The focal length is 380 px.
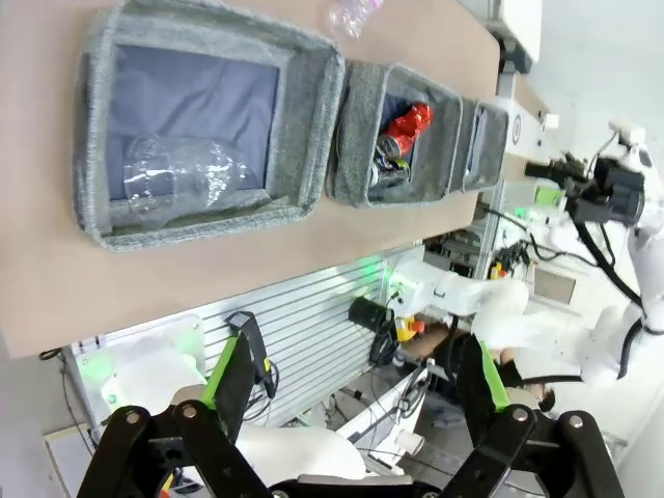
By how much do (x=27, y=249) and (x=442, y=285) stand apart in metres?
0.973

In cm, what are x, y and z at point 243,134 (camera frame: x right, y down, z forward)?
(-11.1, -14.3, 42.8)

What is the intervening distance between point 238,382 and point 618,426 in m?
4.598

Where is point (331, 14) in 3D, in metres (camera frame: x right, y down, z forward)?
(-0.007, -0.346, 0.468)

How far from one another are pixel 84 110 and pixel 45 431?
1.615m

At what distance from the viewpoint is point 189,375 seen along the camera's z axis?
0.533 meters

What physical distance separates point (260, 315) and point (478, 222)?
1585 millimetres

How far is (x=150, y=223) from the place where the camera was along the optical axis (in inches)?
14.40

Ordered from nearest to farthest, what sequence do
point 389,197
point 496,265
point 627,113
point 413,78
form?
point 413,78, point 389,197, point 496,265, point 627,113

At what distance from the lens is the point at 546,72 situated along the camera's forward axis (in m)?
2.940

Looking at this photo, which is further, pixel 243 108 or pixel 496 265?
pixel 496 265

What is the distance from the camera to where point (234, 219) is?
0.394 m

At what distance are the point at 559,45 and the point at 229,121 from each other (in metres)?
3.694

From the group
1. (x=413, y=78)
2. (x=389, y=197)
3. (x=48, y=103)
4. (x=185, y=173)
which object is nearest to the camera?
(x=48, y=103)

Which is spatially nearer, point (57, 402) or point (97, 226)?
point (97, 226)

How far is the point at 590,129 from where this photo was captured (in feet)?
9.191

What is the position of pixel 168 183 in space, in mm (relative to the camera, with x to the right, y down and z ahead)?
(-180, -76, 373)

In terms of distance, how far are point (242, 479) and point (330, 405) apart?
3.617ft

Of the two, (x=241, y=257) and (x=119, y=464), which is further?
(x=241, y=257)

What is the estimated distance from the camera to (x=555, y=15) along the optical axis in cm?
260.1

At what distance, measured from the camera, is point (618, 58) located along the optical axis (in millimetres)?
2356

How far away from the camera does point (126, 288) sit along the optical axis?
0.375 m

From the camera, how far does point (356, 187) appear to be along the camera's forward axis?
0.543 meters
